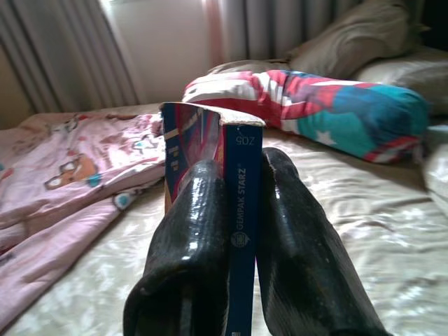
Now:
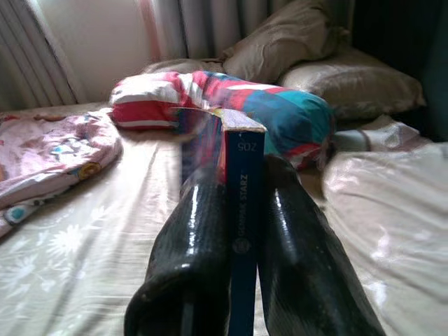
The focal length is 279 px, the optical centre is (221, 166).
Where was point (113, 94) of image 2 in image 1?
[187, 93]
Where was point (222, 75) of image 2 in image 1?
[301, 73]
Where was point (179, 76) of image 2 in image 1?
[254, 75]
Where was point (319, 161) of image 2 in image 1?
[415, 154]
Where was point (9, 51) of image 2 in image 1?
[83, 55]
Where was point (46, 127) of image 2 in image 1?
[119, 125]
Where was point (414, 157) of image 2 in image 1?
out of view
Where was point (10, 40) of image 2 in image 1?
[85, 45]
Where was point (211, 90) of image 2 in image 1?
[292, 87]
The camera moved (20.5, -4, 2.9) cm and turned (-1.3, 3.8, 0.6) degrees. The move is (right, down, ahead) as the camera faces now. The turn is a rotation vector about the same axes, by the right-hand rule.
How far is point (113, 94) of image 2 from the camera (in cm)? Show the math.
Same point in image 1: (187, 93)
Lens distortion: small
Without the rotation = (187, 93) rotated by (1.3, -3.8, -0.6) degrees = (167, 86)
Parallax in x = 167 - 113 = 54 px
Pixels from centre = 167 - 221 = -54 px
Depth = (focal length * move right - pixels from centre * move ahead) / parallax = (279 * 20.5 - (-54) * 2.9) / 54 = (5719.5 - (-156.6)) / 54 = 5876.1 / 54 = 108.8 cm
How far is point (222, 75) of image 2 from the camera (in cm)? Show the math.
Same point in image 1: (301, 73)
Lens distortion: small
Without the rotation = (301, 73) rotated by (1.3, -3.8, -0.6) degrees = (281, 67)
Parallax in x = 281 - 222 = 59 px
Pixels from centre = 281 - 221 = 60 px
Depth = (focal length * move right - pixels from centre * move ahead) / parallax = (279 * 20.5 - 60 * 2.9) / 59 = (5719.5 - 174) / 59 = 5545.5 / 59 = 94.0 cm
